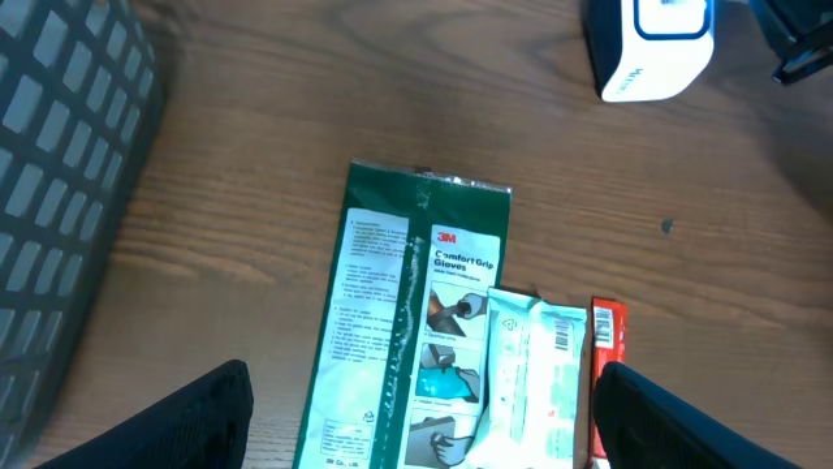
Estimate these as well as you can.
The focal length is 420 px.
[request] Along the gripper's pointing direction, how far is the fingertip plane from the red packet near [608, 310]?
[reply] ~8.7 inches
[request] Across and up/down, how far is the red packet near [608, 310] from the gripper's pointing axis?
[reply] Right: 6.3 inches / down: 5.6 inches
